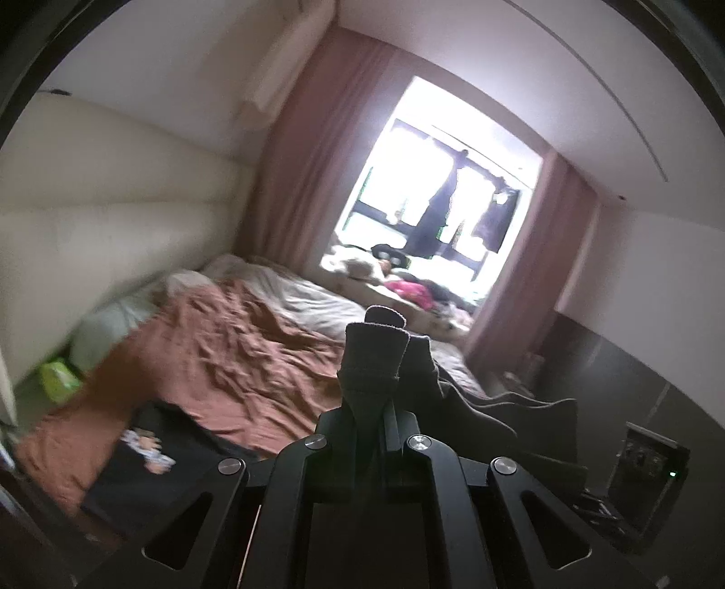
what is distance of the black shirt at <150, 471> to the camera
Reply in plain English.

Roughly 32.9 cm from the viewpoint.

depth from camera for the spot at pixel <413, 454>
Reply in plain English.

It's 7.6 cm away.

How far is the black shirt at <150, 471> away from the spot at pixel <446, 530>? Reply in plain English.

I get 54.7 cm.

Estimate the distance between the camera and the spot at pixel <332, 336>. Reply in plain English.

Depth: 118.0 cm.

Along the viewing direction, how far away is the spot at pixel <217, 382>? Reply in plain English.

Estimated at 69.1 cm.

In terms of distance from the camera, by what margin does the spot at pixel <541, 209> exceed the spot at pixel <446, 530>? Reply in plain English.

Approximately 154.3 cm.

